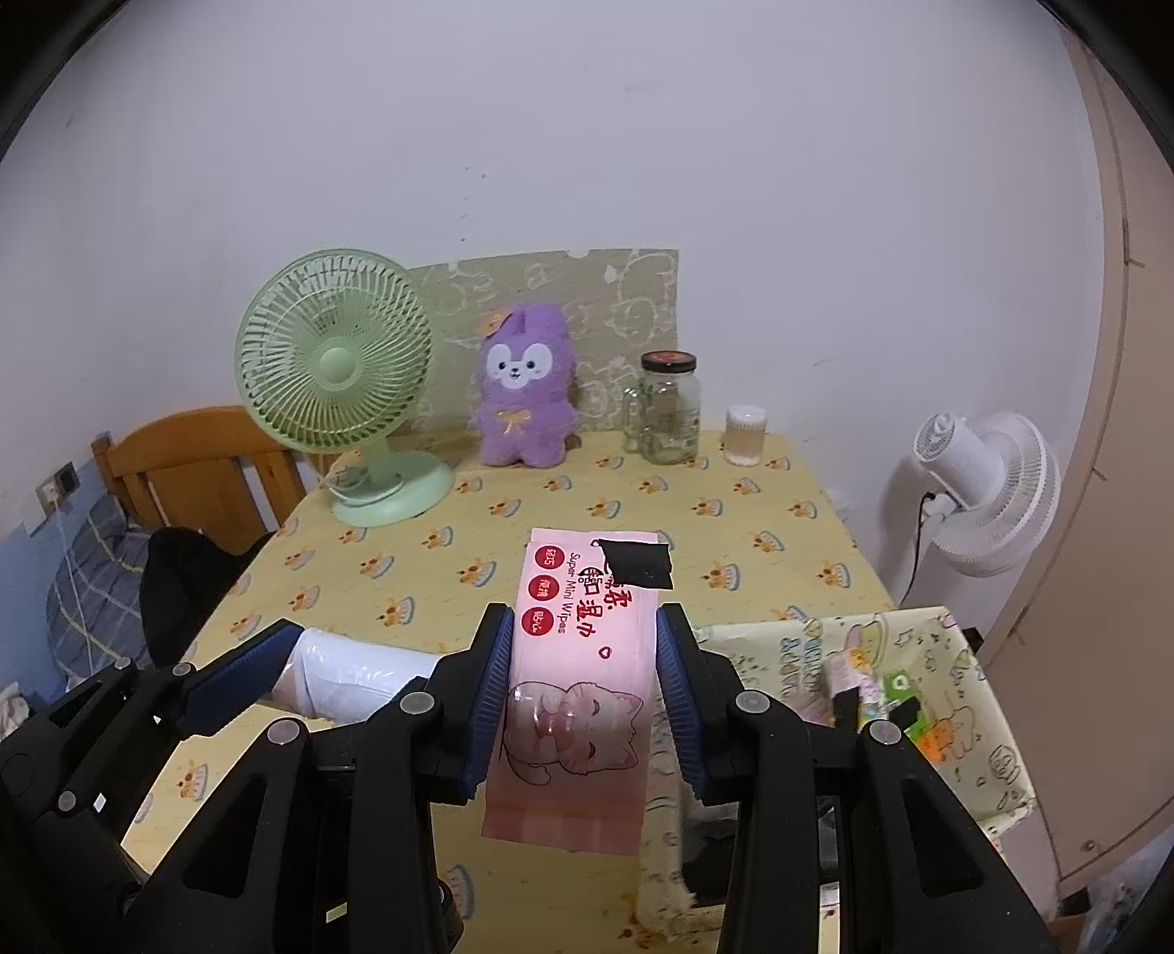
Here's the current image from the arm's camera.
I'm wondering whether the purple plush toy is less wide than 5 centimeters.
no
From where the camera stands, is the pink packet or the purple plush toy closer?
the pink packet
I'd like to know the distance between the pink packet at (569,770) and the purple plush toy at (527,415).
approx. 51.0 centimeters
